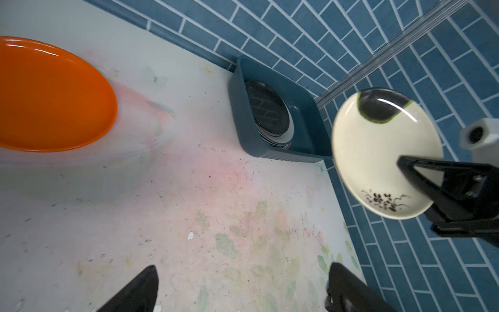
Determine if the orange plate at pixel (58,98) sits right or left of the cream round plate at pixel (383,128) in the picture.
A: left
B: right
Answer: A
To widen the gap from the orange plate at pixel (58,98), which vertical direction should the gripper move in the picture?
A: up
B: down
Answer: B
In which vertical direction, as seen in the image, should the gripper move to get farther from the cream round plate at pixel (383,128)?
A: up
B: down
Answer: B
